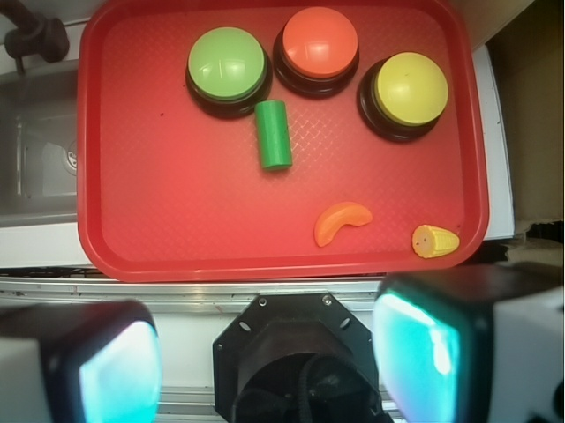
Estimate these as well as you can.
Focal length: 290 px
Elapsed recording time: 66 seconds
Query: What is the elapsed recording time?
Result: The elapsed recording time is 66 seconds.
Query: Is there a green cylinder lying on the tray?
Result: Yes, there is.
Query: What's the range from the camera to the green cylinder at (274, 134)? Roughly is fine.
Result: 27 cm
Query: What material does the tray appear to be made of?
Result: The tray appears to be made of plastic.
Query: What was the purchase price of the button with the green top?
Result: The price of that button cannot be determined from the photo.
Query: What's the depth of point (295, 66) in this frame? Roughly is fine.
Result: 27 cm
